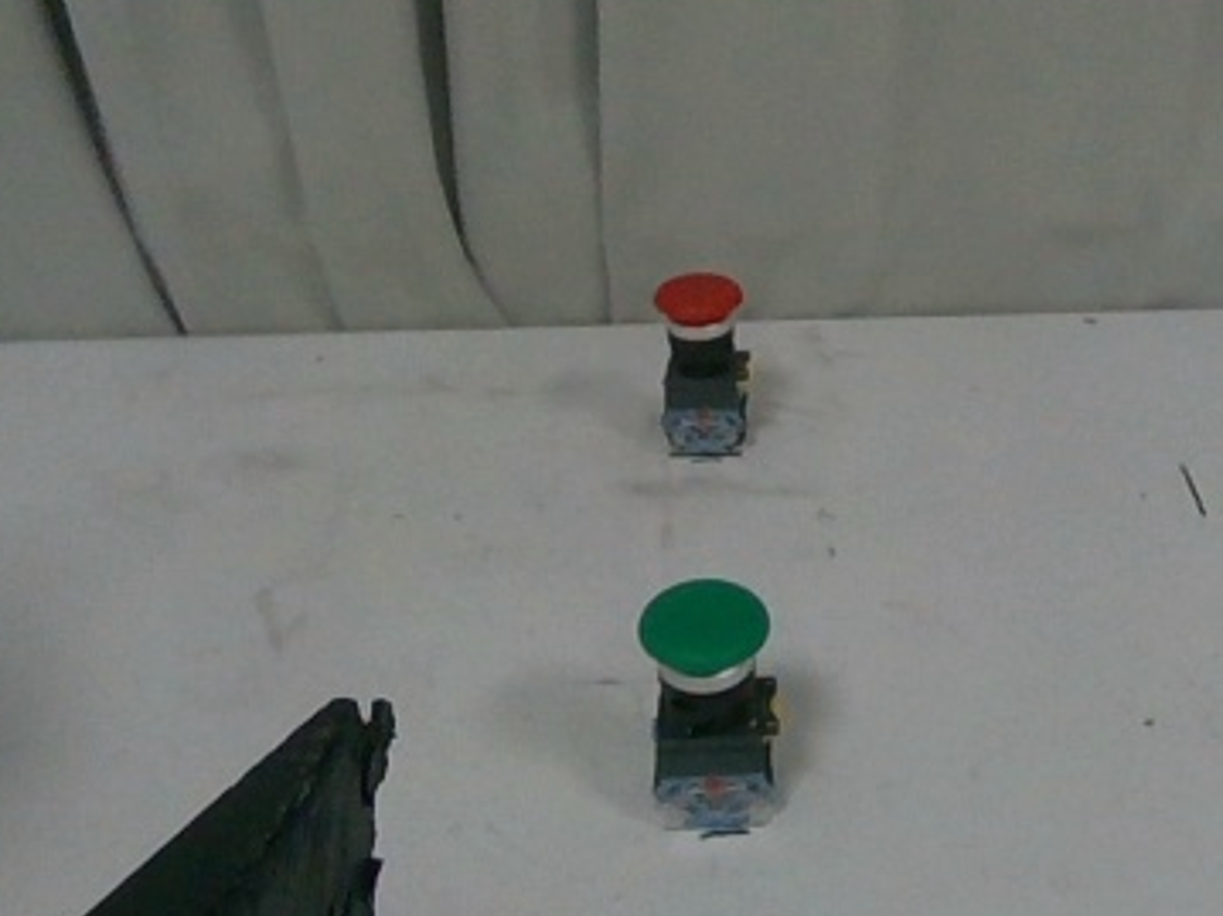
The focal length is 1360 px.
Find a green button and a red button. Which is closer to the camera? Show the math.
Green button: pixel (703, 624), depth ≈ 39.1 cm
Red button: pixel (703, 297), depth ≈ 58.0 cm
Depths: 39.1 < 58.0
Closer to the camera: green button
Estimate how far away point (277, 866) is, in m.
0.082
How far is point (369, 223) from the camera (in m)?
0.670
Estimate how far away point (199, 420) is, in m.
0.649
